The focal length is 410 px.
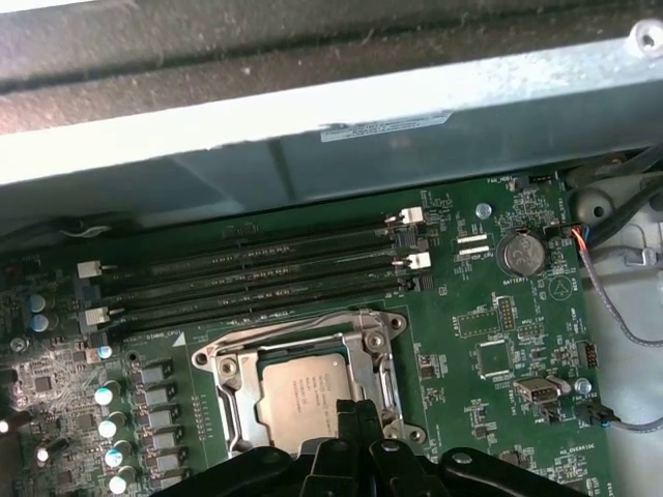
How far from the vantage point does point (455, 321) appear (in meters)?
0.201

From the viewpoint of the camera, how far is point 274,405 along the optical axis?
7.42 inches

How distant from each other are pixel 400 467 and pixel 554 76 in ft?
0.280

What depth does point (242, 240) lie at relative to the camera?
0.637 ft

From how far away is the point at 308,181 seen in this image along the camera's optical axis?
149 millimetres

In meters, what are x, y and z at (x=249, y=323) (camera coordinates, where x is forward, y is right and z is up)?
(0.195, -0.039, -0.033)

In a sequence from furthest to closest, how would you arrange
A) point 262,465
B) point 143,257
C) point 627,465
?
point 627,465 > point 143,257 > point 262,465

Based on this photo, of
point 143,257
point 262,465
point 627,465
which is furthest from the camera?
point 627,465

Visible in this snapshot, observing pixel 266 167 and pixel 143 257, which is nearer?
pixel 266 167

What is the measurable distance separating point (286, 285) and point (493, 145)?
108mm

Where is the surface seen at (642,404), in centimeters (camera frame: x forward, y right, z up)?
(22.0, 16.8, -8.2)

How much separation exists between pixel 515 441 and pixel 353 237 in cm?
13.0

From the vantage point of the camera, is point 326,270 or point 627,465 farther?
point 627,465

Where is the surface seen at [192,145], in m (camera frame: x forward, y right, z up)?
(0.048, -0.016, 0.013)

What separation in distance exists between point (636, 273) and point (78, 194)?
0.267m

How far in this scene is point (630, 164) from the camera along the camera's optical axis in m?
0.157

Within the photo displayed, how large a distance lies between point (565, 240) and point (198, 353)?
188 mm

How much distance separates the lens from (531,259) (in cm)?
19.7

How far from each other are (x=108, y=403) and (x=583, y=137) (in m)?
0.229

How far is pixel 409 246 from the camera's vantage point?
0.637 feet

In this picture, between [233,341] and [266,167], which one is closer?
[266,167]

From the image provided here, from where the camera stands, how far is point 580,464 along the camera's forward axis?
8.02 inches

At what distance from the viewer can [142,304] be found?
0.190 meters
